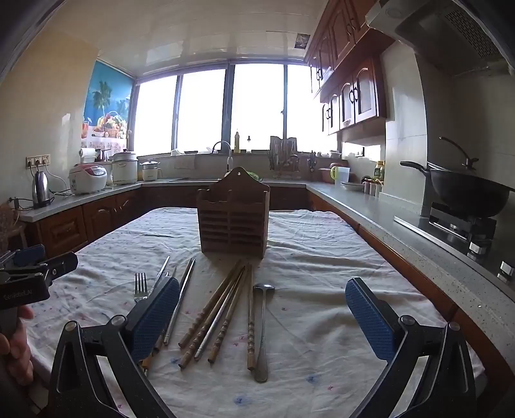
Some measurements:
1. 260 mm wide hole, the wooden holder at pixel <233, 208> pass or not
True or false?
true
